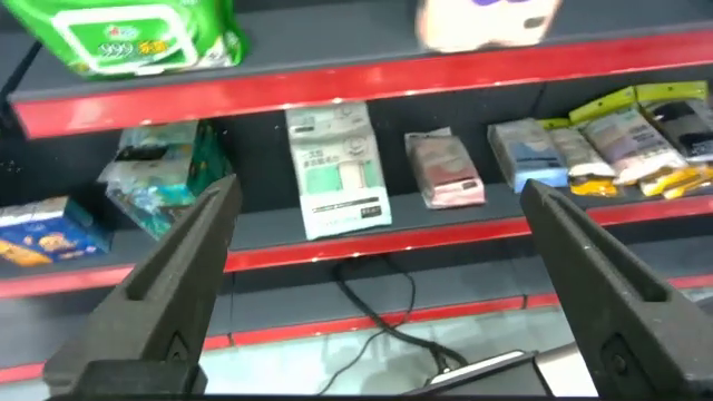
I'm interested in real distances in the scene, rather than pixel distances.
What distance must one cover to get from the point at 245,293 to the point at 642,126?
3.560 feet

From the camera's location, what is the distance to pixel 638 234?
3.720 feet

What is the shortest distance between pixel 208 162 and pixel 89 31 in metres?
0.371

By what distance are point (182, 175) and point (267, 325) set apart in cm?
54.5

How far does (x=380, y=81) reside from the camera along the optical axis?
16.96 inches

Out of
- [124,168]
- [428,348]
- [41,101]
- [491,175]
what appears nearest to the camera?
[41,101]

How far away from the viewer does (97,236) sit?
2.844 ft

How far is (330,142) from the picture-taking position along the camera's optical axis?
776 millimetres

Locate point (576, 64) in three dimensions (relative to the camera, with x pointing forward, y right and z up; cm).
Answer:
(43.7, 26.5, 16.9)

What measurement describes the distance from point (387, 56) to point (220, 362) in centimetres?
99.1

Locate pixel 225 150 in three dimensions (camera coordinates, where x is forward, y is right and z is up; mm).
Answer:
(882, -314, 130)

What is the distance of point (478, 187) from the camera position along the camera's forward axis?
2.502ft

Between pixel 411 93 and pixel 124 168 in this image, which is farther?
pixel 124 168

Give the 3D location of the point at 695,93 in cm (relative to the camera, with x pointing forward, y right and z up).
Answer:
(82.7, 77.0, 25.3)

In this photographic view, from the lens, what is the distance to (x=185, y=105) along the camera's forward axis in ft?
1.440

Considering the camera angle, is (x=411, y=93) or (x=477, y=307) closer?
(x=411, y=93)

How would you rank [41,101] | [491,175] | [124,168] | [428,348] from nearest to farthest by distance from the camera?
[41,101]
[124,168]
[491,175]
[428,348]

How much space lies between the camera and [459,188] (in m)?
0.765

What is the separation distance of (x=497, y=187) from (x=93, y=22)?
74.1cm

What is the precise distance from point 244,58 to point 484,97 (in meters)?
0.633

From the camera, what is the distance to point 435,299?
1.062 meters

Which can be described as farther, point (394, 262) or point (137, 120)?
point (394, 262)

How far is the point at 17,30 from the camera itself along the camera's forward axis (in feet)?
1.675
